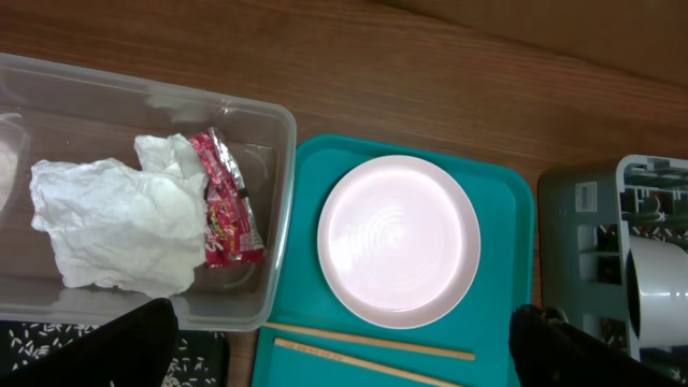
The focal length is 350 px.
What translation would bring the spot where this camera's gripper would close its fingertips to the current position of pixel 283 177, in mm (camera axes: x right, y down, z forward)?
(-53, -48, 209)

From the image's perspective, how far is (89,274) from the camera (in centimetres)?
31.0

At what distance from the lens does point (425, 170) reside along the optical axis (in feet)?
1.319

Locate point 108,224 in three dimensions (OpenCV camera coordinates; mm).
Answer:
(-224, 28, 327)

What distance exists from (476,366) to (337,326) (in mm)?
172

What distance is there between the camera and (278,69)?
40.4cm

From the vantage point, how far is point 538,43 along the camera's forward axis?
1.562ft

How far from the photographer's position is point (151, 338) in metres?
0.083

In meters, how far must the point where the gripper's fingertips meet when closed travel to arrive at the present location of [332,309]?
0.295

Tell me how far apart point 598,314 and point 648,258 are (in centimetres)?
7.5

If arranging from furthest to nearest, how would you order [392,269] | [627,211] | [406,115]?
[627,211] > [406,115] > [392,269]

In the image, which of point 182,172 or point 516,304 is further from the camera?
point 516,304

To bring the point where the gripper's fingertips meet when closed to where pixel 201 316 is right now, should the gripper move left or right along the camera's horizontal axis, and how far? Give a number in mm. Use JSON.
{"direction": "left", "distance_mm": 115}

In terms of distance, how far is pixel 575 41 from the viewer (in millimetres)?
460

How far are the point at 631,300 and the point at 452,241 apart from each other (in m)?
0.176

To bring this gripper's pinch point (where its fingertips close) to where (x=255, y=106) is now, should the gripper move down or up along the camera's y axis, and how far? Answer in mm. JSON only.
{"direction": "up", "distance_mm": 107}

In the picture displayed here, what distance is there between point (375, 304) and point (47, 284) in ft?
1.040

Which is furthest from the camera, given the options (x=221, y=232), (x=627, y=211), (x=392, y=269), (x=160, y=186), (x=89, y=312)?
(x=627, y=211)

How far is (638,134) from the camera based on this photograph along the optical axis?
19.68 inches

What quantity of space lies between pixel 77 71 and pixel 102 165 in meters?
0.103

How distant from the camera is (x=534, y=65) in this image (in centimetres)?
48.0

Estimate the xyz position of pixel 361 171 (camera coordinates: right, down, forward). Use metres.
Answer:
(0.019, -0.026, 0.387)

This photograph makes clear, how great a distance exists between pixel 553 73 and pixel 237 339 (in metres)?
0.527

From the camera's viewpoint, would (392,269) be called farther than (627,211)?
No

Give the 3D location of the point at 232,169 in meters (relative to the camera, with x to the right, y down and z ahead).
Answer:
(-0.109, -0.025, 0.341)

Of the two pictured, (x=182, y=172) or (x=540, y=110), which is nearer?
(x=182, y=172)

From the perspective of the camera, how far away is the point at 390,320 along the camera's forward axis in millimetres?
376
